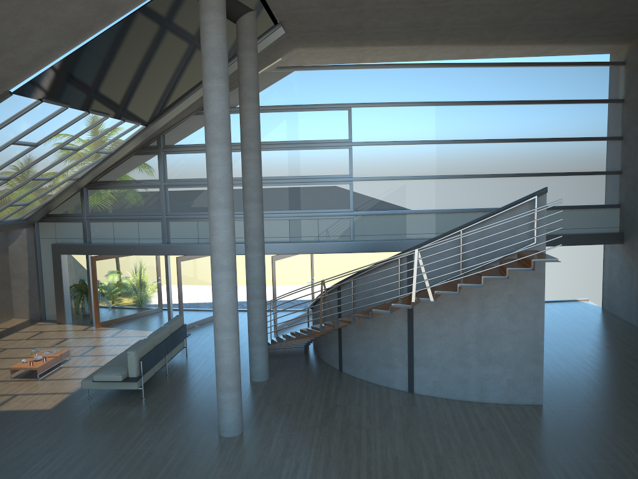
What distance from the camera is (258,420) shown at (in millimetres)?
8950

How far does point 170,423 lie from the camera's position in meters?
8.91

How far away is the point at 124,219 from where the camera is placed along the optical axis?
1496cm

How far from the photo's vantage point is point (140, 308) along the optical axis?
16.2 meters

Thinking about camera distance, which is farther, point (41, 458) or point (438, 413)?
point (438, 413)

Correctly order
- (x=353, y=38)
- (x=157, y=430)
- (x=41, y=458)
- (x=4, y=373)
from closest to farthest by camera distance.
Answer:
(x=41, y=458)
(x=157, y=430)
(x=4, y=373)
(x=353, y=38)

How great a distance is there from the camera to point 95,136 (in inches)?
467

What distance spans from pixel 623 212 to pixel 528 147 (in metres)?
3.07

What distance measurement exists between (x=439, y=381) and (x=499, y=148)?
7234mm

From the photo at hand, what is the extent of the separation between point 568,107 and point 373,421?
10189mm

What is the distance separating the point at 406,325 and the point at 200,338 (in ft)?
19.9

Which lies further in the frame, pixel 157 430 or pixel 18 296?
pixel 18 296

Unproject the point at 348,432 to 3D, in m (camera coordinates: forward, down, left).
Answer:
(8.45, 2.95, -0.45)

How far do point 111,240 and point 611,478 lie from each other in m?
12.8

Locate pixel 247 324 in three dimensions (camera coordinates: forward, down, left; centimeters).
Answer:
(1511, 231, 197)

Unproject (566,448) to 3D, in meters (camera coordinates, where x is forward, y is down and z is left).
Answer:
(7.78, 2.94, -3.48)

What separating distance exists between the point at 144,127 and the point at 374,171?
5.75 meters

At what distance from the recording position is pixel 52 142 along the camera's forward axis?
10818mm

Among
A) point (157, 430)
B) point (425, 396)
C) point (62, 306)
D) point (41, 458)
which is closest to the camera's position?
point (41, 458)

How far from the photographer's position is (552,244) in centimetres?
1445

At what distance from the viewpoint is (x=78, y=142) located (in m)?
11.6

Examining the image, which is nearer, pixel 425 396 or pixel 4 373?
pixel 425 396

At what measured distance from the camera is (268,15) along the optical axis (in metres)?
10.6
